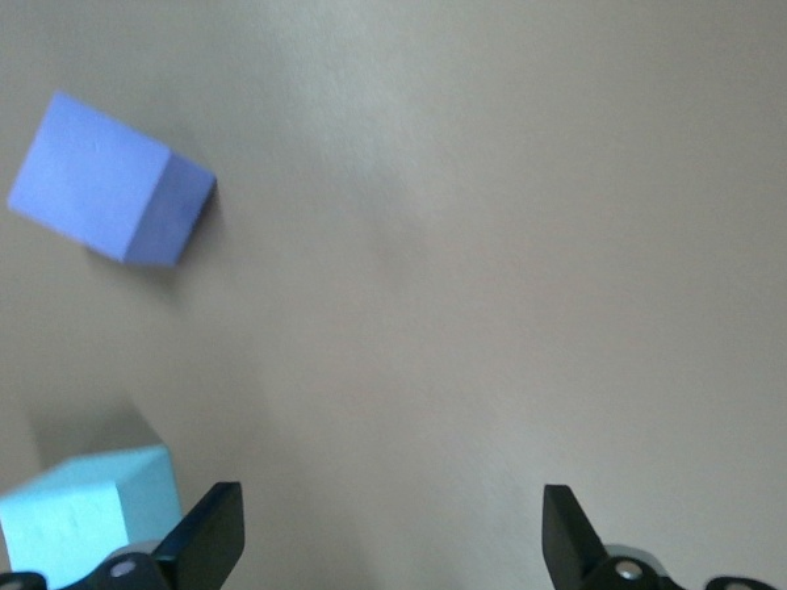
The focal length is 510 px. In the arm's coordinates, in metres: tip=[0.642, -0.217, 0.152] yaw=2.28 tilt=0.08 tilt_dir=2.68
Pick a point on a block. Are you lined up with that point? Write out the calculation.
Block: at (100, 183)
Going straight down, the gripper lands at: (390, 406)
Offset right in the image ≈ -0.136 m
Offset up in the image ≈ 0.127 m
Image right, in the arm's axes = (cos(yaw), sin(yaw)) = (cos(2.28), sin(2.28)) = (-0.651, 0.759)
Image up, in the arm's axes = (-sin(yaw), cos(yaw)) = (-0.759, -0.651)
Move = offset right * image right + offset up * image up = -0.136 * (-0.651, 0.759) + 0.127 * (-0.759, -0.651) = (-0.008, -0.186) m
Target = tip + move = (0.642, -0.217) + (-0.008, -0.186) = (0.634, -0.403) m
Distance to move = sqrt((-0.008)^2 + (-0.186)^2) = 0.186 m
Lined up (within 0.02 m)? 0.186 >= 0.02, so no
